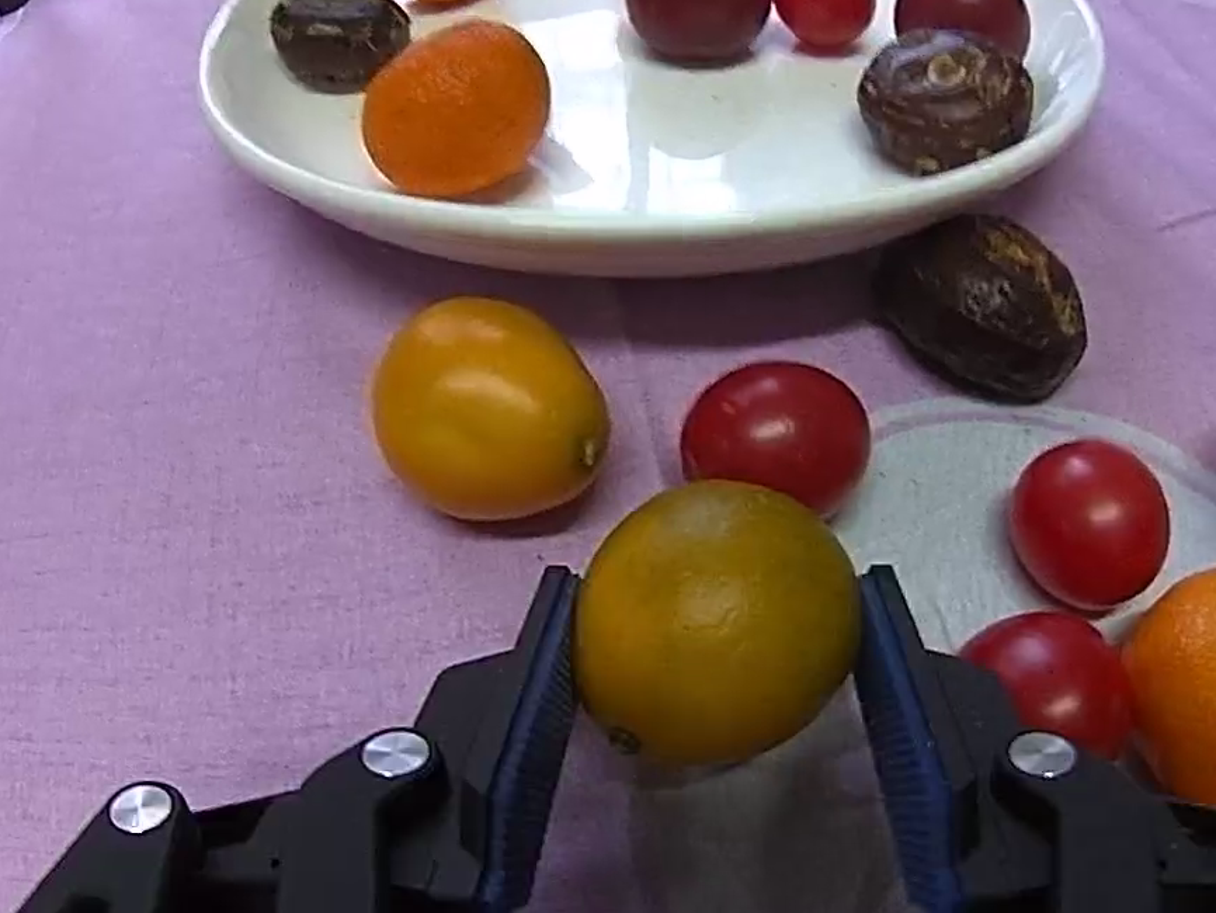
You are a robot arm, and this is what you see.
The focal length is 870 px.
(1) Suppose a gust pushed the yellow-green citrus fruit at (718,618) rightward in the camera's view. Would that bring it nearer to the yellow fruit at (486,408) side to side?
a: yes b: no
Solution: b
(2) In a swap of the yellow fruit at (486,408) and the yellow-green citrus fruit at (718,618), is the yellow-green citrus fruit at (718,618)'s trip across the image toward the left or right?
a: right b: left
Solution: b
